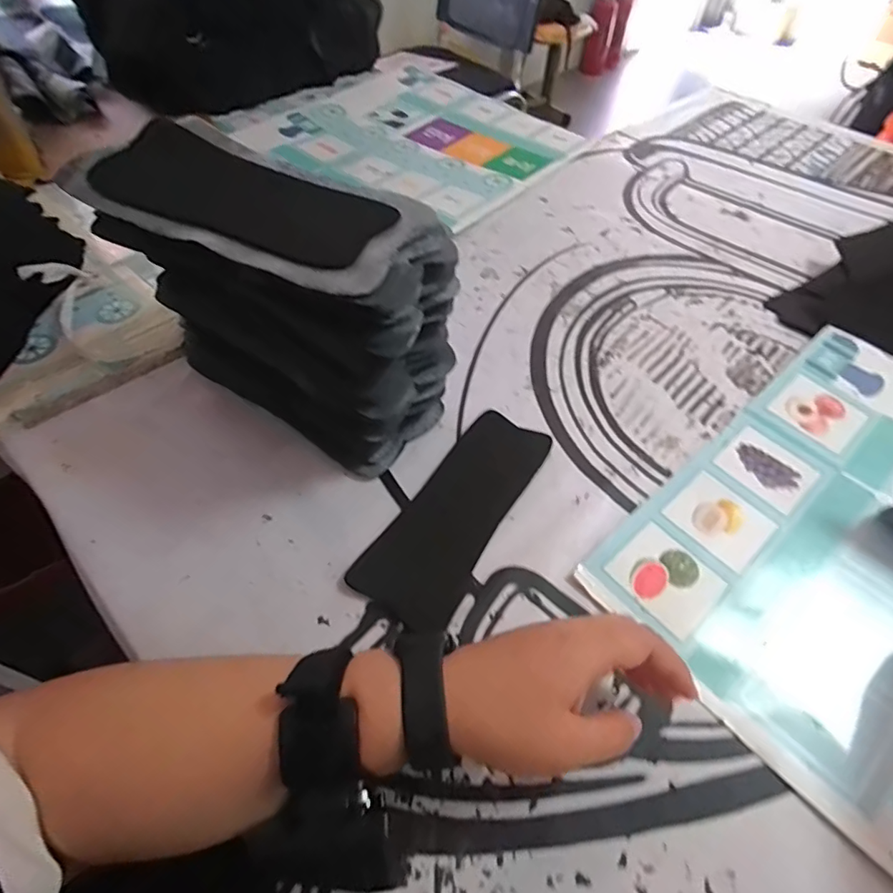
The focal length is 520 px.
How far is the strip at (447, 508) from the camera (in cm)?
39.5
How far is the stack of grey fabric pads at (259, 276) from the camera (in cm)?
38.4
